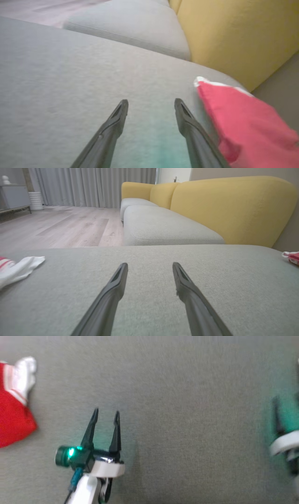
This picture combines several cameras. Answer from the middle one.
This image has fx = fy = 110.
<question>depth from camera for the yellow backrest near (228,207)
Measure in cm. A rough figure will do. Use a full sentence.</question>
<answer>The yellow backrest near (228,207) lies at roughly 68 centimetres from the camera.</answer>
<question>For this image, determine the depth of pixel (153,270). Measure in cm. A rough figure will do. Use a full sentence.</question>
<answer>From the lens, pixel (153,270) is about 24 centimetres away.</answer>
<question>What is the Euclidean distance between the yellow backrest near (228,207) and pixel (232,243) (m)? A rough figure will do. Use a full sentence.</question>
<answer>Measured point to point, the yellow backrest near (228,207) and pixel (232,243) are 0.22 metres apart.</answer>
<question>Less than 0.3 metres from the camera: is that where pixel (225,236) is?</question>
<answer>no</answer>
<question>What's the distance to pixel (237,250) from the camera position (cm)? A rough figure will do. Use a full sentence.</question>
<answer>Measured from the camera, pixel (237,250) is 39 centimetres away.</answer>
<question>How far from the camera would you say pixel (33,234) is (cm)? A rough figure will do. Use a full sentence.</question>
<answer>Along the camera's viewing axis, pixel (33,234) is 126 centimetres out.</answer>
